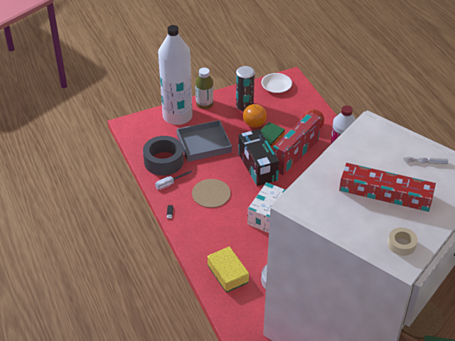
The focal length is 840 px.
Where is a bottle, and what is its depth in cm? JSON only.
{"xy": [204, 89], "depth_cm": 245.1}
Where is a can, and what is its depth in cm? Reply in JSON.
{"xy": [244, 87], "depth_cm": 242.9}
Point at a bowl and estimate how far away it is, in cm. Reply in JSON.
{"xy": [276, 82], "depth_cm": 258.6}
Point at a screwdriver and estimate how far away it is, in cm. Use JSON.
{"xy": [168, 181], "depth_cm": 226.5}
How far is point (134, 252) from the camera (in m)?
2.98
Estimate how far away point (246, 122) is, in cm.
242.4
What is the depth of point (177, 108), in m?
2.41
